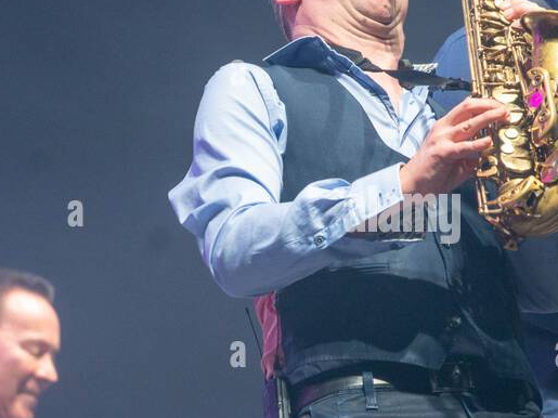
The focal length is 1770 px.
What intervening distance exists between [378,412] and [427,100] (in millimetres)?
689

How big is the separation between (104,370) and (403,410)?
1233 mm

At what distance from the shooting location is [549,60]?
3.23 m

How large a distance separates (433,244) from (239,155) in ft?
1.19

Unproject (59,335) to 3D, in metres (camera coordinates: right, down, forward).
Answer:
(-0.48, 0.28, 3.91)

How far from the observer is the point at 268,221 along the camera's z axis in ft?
9.49

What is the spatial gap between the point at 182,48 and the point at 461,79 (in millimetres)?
1016

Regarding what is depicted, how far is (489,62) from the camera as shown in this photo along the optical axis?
10.6 ft

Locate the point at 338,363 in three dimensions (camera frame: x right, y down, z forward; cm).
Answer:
(10, 25, 291)

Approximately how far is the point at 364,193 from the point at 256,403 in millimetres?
1224

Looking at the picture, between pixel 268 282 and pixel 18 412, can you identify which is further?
pixel 18 412

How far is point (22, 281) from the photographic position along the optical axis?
153 inches

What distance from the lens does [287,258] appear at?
9.44 feet

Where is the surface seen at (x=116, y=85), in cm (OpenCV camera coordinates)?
(-37, -28, 406)

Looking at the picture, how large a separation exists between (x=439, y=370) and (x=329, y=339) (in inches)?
7.4

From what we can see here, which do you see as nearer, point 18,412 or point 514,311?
point 514,311

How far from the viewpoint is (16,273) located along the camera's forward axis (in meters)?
3.89

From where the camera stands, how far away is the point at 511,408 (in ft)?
9.75

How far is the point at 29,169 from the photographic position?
3.99m

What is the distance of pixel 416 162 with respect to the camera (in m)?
2.87
